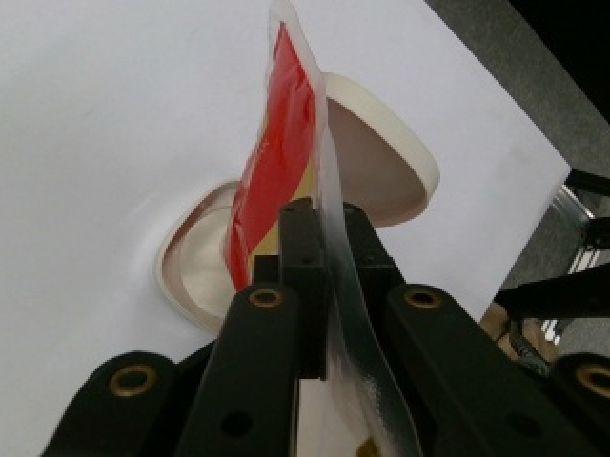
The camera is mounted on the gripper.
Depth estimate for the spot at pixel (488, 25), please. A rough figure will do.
Approx. 49 in

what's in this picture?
a black robot gripper is holding a clear plastic packet with red and yellow on it above a white table, with two off-white, rounded dish-like pieces behind it.

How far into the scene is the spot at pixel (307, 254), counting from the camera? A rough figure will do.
Approx. 3 in

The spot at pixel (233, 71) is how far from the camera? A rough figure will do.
Approx. 12 in

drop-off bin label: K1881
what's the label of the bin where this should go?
it should go in the bin labelled K1881.

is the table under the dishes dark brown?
no, the table is white.

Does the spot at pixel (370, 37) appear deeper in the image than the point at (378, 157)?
Yes

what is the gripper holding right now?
it's holding a clear plastic packet with red and yellow on it.

